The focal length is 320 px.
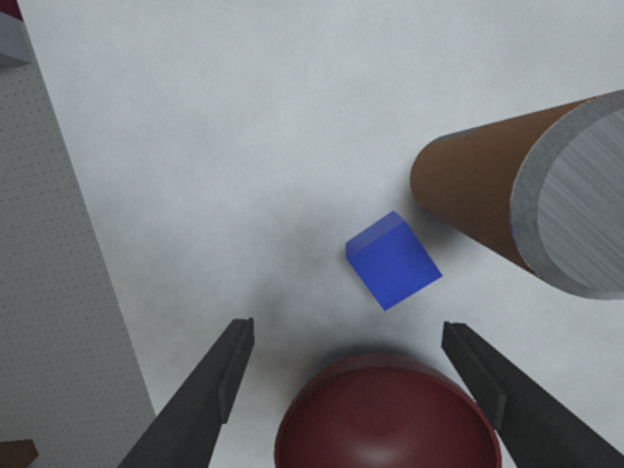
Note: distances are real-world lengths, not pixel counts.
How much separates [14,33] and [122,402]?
4.497 ft

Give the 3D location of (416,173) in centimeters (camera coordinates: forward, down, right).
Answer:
(18.7, -3.5, 6.1)

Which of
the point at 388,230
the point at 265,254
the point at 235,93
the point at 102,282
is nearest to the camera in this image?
the point at 388,230

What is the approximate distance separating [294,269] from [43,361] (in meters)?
1.61

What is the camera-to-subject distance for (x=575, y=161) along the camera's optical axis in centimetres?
7.5

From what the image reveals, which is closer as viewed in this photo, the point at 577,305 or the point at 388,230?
the point at 388,230

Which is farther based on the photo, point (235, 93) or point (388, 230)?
point (235, 93)

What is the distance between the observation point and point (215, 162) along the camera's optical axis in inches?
8.56

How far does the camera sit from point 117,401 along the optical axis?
132.5cm

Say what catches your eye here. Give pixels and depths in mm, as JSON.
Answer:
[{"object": "bowl", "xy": [384, 419], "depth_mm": 245}, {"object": "can", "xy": [538, 191], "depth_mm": 77}, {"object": "block", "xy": [391, 261], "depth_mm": 181}]

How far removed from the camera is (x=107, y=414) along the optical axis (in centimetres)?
134.5

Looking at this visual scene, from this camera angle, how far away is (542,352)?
227mm

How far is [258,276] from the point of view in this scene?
0.23 meters

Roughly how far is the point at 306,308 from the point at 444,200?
134 mm

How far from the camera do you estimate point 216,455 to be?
0.893ft

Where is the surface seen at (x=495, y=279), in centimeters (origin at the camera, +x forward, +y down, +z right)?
(21.8, 3.1, 12.5)

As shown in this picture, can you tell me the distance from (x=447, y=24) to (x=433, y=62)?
2.1cm

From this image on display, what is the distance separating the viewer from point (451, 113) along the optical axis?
19.8 centimetres
